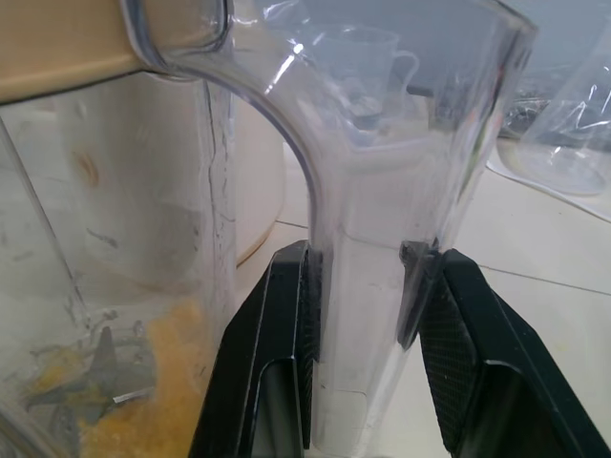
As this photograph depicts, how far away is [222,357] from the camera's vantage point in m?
0.061

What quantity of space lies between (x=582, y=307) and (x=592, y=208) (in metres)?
0.162

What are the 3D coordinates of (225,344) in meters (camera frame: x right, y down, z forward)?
(-0.013, 0.019, 0.063)

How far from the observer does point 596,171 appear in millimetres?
424

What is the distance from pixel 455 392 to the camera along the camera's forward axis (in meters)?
0.070

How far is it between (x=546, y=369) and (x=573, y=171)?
1.468 ft

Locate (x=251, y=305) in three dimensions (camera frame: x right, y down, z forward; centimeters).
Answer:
(-0.9, 1.4, 6.8)

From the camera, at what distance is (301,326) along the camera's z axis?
6.8 centimetres

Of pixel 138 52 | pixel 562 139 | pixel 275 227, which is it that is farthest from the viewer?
pixel 562 139

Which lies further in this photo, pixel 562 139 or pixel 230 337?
pixel 562 139

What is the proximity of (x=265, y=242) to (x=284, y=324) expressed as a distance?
7.49 inches

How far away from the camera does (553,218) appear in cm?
35.1

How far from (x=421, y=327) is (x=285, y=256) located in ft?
0.108

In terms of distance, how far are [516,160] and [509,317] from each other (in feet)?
1.395

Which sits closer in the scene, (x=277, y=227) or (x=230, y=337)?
(x=230, y=337)

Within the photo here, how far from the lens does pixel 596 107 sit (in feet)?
1.265

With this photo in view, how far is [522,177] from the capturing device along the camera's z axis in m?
0.405

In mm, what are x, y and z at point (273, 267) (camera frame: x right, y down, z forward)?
(-6, 7, 74)

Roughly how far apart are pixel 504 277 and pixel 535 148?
0.797 feet

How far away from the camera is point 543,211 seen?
0.359 meters

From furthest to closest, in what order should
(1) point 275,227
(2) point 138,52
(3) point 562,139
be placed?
(3) point 562,139 > (1) point 275,227 > (2) point 138,52

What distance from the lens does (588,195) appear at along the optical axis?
0.387 m

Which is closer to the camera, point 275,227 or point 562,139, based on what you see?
point 275,227
